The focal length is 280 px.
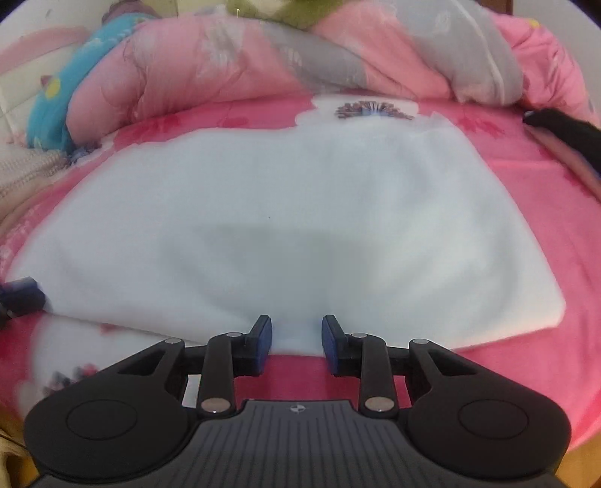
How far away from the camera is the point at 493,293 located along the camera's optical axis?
0.150 metres

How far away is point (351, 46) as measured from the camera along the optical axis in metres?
0.395

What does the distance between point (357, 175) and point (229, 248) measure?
0.424 feet

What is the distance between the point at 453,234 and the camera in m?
0.181

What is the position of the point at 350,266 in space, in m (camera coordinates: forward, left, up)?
(0.175, -0.033, -0.006)

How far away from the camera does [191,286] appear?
17.1 centimetres

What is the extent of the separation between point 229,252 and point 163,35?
0.534 meters

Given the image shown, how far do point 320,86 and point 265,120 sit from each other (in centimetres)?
14.5

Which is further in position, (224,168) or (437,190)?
(224,168)

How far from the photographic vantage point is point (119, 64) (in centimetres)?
39.9

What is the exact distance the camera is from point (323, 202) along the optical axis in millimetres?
215

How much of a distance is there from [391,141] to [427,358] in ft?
0.855

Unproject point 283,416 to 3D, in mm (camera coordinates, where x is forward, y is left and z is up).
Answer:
(54, 3, -35)

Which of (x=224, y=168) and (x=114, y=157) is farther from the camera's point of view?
(x=114, y=157)

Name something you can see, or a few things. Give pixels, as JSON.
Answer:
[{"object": "pink bed sheet", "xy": [545, 210]}]

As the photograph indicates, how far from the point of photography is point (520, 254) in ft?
0.527

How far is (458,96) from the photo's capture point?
0.447 meters

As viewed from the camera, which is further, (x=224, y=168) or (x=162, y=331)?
(x=224, y=168)
